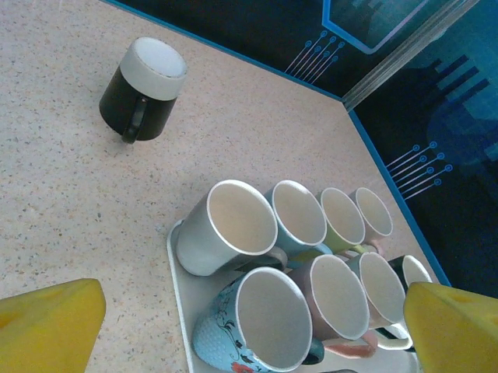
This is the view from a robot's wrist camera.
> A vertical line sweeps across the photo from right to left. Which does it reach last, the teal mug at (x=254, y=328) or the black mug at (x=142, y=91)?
the black mug
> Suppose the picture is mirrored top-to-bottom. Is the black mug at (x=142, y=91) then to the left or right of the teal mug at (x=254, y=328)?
left
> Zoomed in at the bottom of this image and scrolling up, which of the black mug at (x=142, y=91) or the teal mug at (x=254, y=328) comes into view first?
the teal mug
